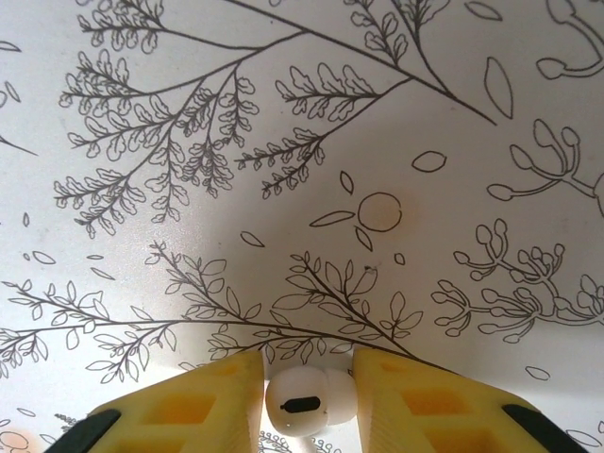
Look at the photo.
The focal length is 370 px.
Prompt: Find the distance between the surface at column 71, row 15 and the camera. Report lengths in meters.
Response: Roughly 0.065 m from the viewpoint.

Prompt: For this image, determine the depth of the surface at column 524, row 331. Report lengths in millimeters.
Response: Looks like 86 mm.

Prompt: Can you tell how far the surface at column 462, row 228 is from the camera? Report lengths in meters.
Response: Roughly 0.076 m from the viewpoint.

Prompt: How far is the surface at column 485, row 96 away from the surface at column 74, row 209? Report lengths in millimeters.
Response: My estimate is 87 mm.

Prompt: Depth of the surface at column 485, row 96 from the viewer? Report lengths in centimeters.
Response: The depth is 6.6 cm.

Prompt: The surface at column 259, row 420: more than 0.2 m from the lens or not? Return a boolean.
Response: False

